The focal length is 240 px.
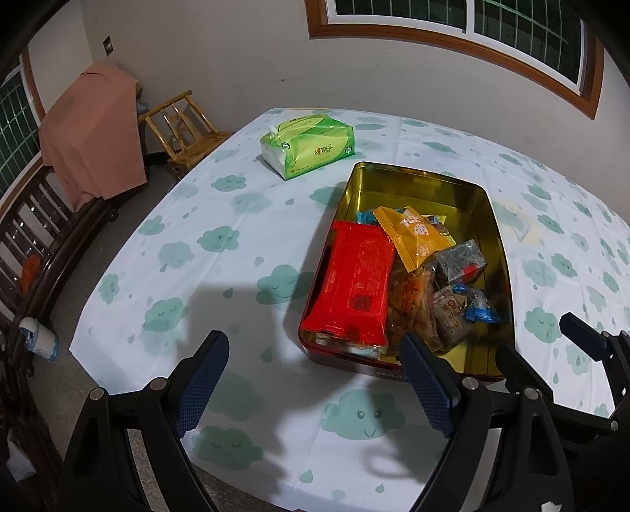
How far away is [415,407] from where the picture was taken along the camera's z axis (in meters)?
0.17

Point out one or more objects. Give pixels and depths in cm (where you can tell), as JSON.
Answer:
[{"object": "dark wrapped bar", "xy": [460, 259], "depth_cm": 21.0}, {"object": "orange packet", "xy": [414, 236], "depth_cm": 20.0}, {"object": "wooden chair", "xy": [184, 130], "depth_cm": 122.1}, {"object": "dark bench", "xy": [43, 244]}, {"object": "table", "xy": [221, 220], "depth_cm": 31.9}, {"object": "green tissue pack", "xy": [307, 147], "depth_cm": 33.3}]

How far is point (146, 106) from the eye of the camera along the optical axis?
132.9cm

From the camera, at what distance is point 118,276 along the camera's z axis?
28.3cm

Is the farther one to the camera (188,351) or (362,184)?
(362,184)

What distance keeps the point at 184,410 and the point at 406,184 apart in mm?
318

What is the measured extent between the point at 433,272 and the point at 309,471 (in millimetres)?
203

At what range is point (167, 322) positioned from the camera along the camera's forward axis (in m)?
0.23

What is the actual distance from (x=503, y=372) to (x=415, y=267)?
118mm

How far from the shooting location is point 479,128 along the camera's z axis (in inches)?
32.99

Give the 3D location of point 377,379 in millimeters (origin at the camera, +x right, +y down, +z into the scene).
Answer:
(54, 94, 186)

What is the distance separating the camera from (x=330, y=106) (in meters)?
1.07

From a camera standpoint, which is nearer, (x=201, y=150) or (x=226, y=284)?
(x=226, y=284)

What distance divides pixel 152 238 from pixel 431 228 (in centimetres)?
38.4

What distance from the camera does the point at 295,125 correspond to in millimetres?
331

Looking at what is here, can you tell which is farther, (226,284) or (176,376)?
(226,284)

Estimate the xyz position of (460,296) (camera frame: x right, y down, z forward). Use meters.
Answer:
(0.135, 0.026, 0.194)

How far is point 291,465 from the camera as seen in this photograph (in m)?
0.15
